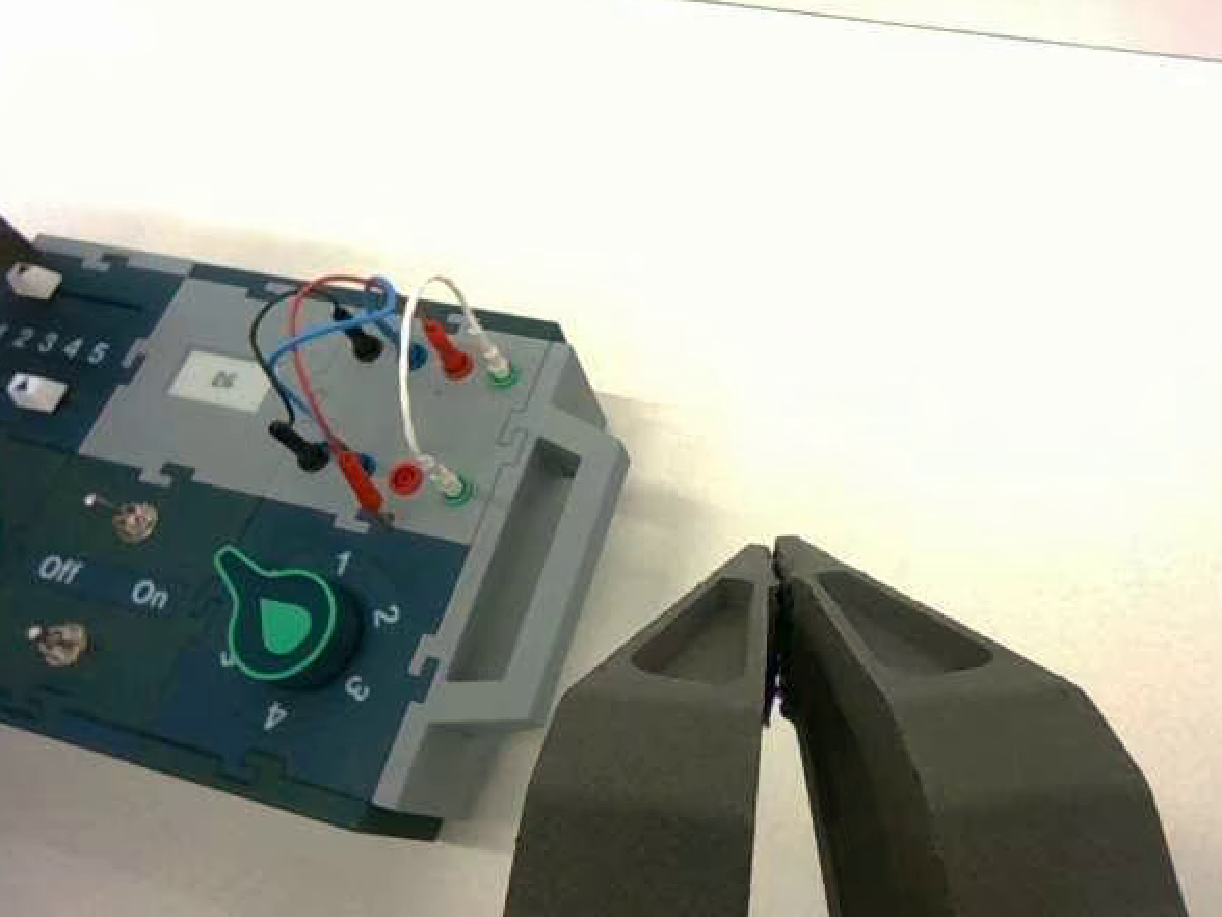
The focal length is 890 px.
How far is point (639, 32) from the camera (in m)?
0.62
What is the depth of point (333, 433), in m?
0.39
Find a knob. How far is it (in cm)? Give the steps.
Position in the image: (296, 614)
Edges: (260, 678), (297, 568)
Apparent size = sqrt((297 - 260)^2 + (678 - 568)^2) = 116 px
Real size: about 4.1 cm
Distance from the camera = focal length * real size / apparent size = 890 * 4.1 / 116 = 31.5 cm
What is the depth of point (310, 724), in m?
0.33
